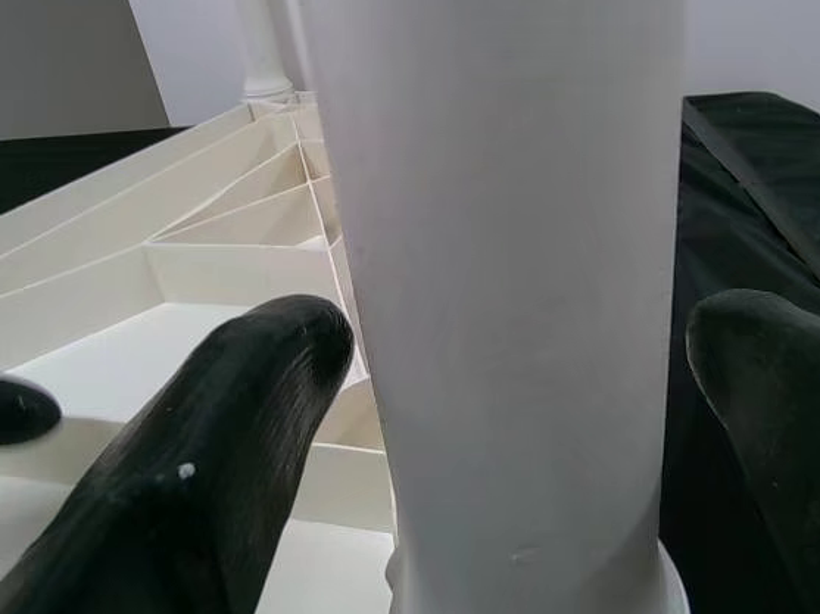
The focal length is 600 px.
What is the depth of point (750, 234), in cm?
33.4
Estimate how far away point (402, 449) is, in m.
0.086
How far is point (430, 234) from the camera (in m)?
0.065
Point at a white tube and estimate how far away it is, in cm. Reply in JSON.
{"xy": [495, 337], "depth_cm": 6.7}
